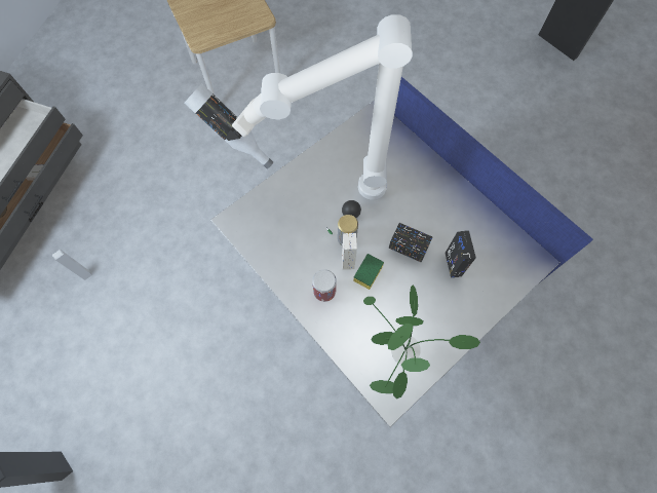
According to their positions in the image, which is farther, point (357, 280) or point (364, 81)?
point (364, 81)

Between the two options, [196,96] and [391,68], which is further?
[196,96]

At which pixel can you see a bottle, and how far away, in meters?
[223, 122], 1.398 meters

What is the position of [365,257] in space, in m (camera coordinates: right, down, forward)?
(0.123, 0.035, 1.599)

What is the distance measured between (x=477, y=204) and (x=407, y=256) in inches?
12.79

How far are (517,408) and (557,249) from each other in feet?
2.833

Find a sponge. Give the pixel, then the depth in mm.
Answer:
(368,271), 1579 mm

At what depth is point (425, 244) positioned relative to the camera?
1590 mm

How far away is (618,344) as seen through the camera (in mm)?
2224

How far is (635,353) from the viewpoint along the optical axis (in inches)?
86.90

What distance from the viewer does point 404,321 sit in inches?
51.15

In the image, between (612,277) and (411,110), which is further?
(612,277)

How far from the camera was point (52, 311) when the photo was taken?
2291 millimetres

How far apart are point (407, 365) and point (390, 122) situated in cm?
66.1

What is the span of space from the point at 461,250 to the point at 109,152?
2025 millimetres

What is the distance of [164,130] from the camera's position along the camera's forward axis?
267.9 cm

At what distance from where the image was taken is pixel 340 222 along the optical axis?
5.110 ft

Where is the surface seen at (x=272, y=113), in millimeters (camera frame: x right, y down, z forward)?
(-142, -337, 1238)

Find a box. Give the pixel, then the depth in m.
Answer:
[349, 251], 1.475 m

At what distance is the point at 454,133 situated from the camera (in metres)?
1.652
